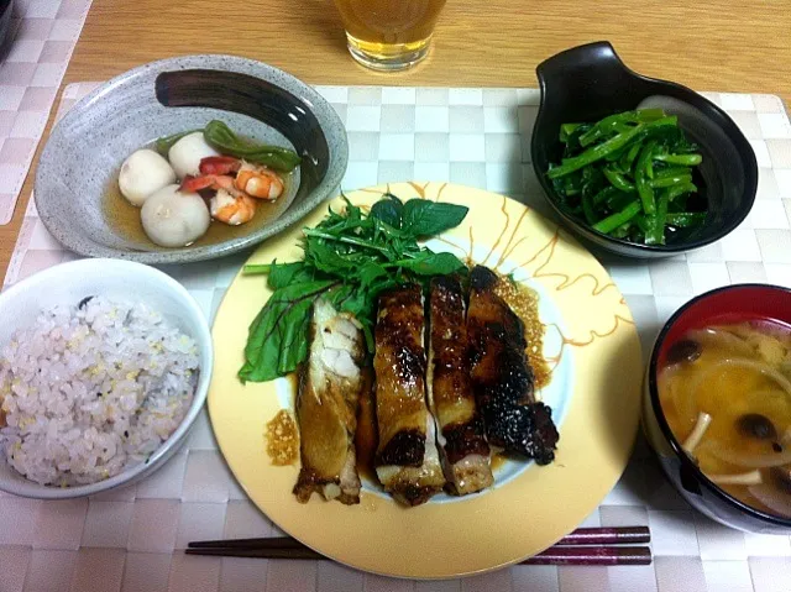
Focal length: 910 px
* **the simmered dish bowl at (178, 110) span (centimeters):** 18.5
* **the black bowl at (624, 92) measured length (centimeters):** 14.4
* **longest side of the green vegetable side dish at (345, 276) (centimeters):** 14.5
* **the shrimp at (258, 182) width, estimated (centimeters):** 1.8
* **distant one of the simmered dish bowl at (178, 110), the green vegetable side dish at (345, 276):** simmered dish bowl
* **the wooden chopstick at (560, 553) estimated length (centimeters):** 22.0
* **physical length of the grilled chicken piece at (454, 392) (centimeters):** 10.6
